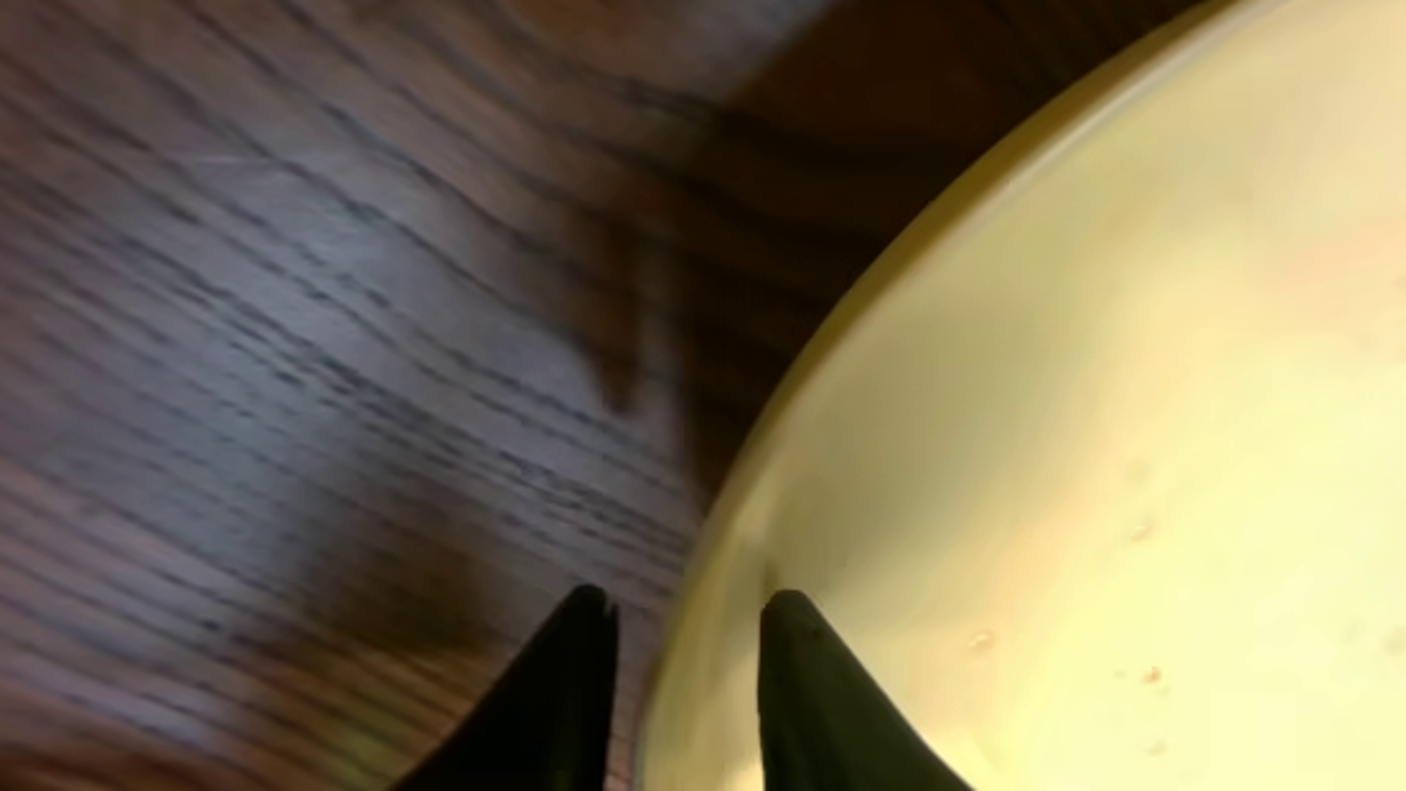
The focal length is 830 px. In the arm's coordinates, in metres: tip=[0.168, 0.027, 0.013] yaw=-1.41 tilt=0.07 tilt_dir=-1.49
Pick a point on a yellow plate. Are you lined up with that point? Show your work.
Yellow plate: at (1117, 476)
Where the gripper would land: (669, 494)
Error right in the picture ≈ 0.055 m
Error up in the picture ≈ 0.013 m
Picture right, in the arm's axes = (cos(yaw), sin(yaw)) = (cos(-1.41), sin(-1.41)) = (0.160, -0.987)
Picture up, in the arm's axes = (-sin(yaw), cos(yaw)) = (0.987, 0.160)
Move = error right · picture right + error up · picture up = 0.055 · (0.160, -0.987) + 0.013 · (0.987, 0.160) = (0.022, -0.052) m
New position = tip + move = (0.168, 0.027) + (0.022, -0.052) = (0.190, -0.025) m
Length of the move = √(0.022² + (-0.052)²) = 0.056 m
Lined up (within 0.02 m)? 0.056 ≥ 0.02, so no
